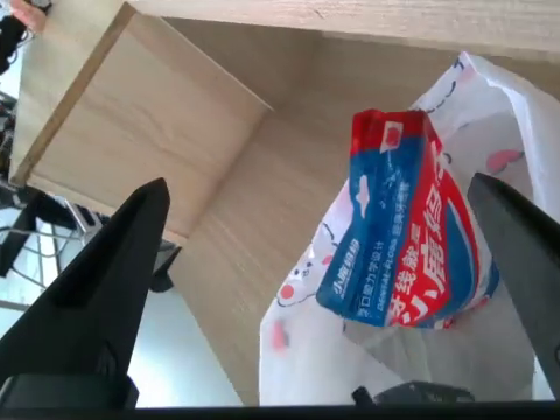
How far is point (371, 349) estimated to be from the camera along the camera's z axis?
0.352 meters

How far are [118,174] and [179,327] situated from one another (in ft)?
4.143

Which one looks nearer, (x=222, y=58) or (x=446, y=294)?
(x=446, y=294)

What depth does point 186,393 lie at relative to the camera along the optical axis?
1487 mm

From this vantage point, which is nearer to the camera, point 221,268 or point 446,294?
point 446,294

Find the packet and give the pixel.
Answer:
[411,238]

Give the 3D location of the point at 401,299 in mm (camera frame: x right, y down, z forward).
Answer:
(76, 55, 235)

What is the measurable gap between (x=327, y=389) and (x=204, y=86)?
0.434 m

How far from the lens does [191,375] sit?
1.516 meters

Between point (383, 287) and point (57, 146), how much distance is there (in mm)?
477

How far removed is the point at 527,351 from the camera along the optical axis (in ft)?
0.872

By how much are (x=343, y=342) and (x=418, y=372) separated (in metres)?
0.072

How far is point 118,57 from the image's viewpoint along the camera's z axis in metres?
0.494

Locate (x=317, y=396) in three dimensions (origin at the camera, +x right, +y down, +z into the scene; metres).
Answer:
(0.034, 0.163, 0.333)

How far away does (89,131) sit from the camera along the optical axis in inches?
20.62

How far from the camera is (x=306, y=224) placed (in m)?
0.467

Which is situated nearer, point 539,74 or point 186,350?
point 539,74

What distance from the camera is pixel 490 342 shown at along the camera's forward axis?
286 millimetres
